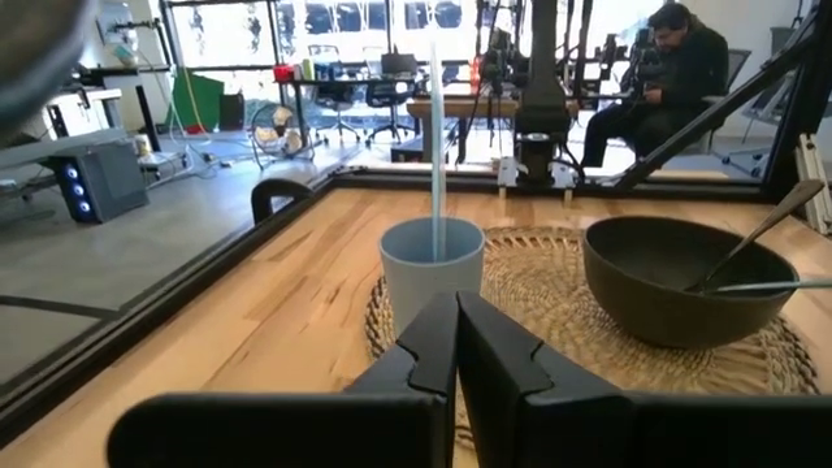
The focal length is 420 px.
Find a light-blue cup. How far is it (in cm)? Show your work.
Pixel: (420, 277)
Edge pixels: (386, 280), (482, 261)
Size in pixels = √((482 - 386)² + (280 - 261)²) = 98 px
Physical size ≈ 6.9 cm
Distance from the camera = focal length × physical size / size in pixels = 420 × 6.9 / 98 = 29.6 cm
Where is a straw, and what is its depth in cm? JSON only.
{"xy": [437, 222], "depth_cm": 34.0}
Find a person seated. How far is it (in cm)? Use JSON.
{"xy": [642, 121], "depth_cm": 231.1}
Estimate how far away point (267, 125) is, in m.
4.45
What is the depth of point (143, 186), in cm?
335.4
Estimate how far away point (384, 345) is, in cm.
36.1
